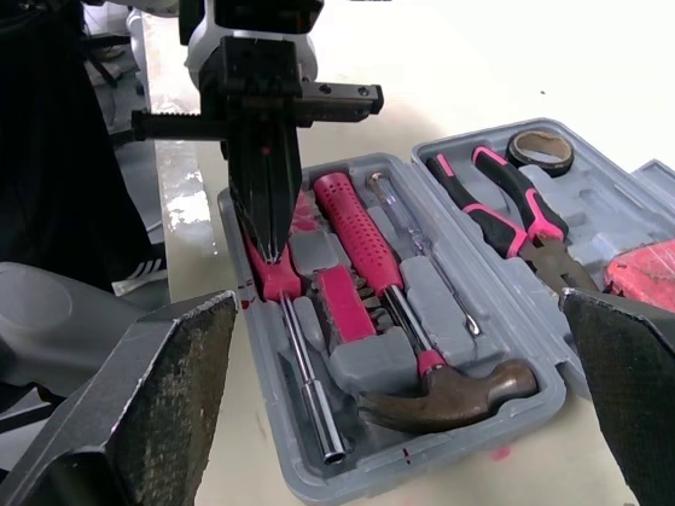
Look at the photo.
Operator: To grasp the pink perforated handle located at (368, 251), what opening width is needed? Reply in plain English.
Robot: Close to 0.022 metres.
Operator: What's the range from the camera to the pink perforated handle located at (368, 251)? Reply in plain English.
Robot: The pink perforated handle located at (368, 251) sits about 0.251 metres away.
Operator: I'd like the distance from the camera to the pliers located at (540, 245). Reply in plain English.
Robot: That's 0.259 metres.
